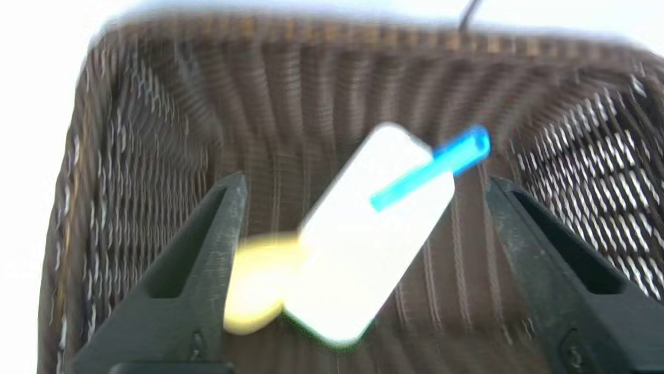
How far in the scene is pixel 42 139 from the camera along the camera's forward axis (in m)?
0.28

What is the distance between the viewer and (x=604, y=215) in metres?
0.21

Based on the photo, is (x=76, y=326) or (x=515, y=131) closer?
(x=76, y=326)

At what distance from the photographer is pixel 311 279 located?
221 mm

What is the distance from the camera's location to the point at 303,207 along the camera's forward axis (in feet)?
0.87

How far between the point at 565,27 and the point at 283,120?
0.18 meters

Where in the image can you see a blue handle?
[429,169]

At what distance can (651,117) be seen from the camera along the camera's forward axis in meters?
0.19

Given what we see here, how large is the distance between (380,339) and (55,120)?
283 millimetres

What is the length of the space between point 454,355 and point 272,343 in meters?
0.11

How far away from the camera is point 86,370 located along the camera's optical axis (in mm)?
61

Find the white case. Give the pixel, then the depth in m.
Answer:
(360, 245), 0.224 m

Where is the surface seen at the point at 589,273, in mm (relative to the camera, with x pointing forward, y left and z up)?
(84, -60, -20)

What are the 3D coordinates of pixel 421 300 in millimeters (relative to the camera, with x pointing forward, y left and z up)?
(252, -62, -78)

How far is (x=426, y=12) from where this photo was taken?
19.6 cm

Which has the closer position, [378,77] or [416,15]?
[416,15]

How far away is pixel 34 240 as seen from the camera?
0.26 m

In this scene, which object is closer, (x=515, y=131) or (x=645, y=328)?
(x=645, y=328)

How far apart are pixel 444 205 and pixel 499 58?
0.300 feet
